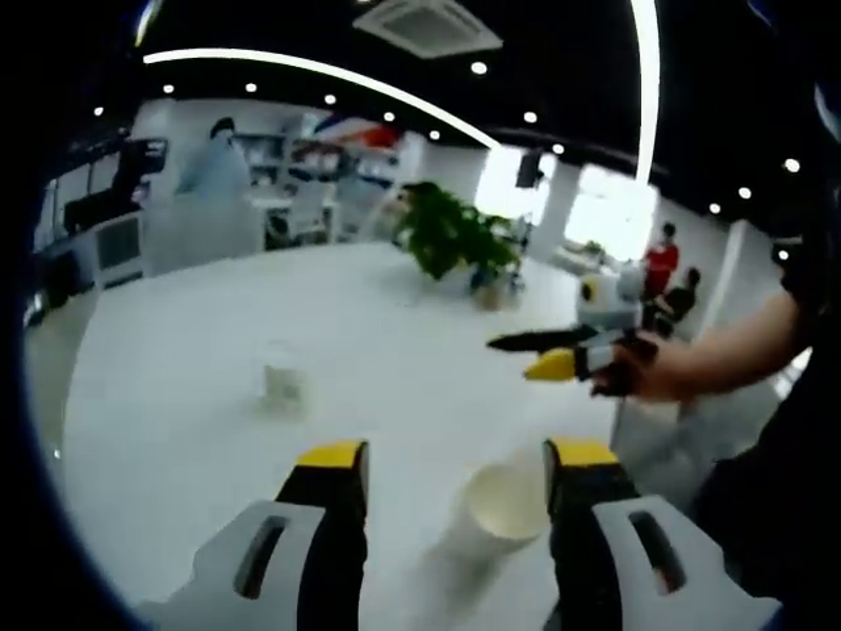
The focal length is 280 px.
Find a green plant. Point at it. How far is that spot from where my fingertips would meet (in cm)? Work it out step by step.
Where the fingertips would meet: pixel (444, 432), depth: about 12.4 cm
Green plant: pixel (448, 230), depth: about 69.8 cm
Forward = object depth - fingertip depth = 69.8 - 12.4 = 57.4 cm
Right of the fingertips: about -0.2 cm
Down from the fingertips: about -29.2 cm
Total distance = sqrt(forward^2 + right^2 + down^2) = sqrt(57.4^2 + (-0.2)^2 + (-29.2)^2) = 64.4 cm
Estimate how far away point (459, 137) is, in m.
5.174
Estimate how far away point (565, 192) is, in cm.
457.2
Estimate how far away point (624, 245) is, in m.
4.190
